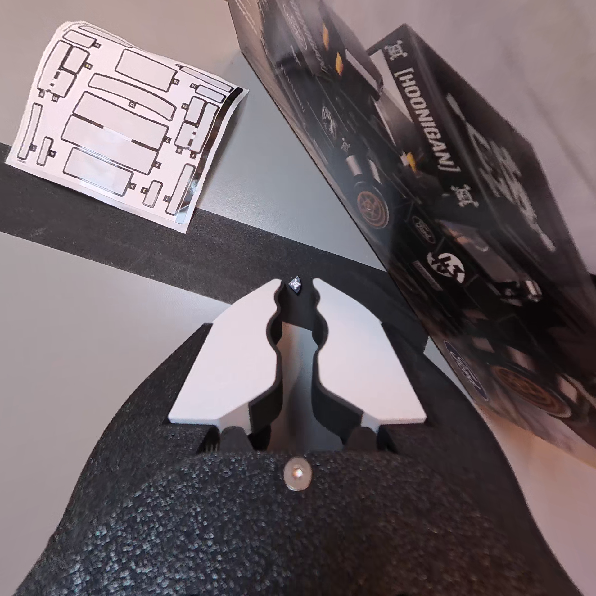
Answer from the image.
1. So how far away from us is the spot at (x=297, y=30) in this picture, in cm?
I'd say 9.2 cm.
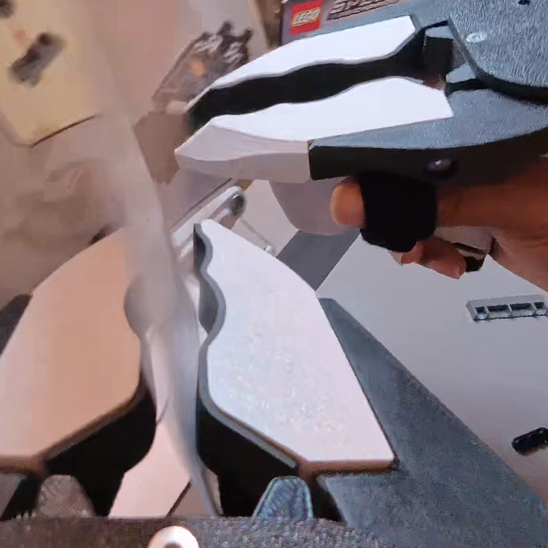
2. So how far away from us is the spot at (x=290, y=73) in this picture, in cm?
I'd say 17.0 cm.
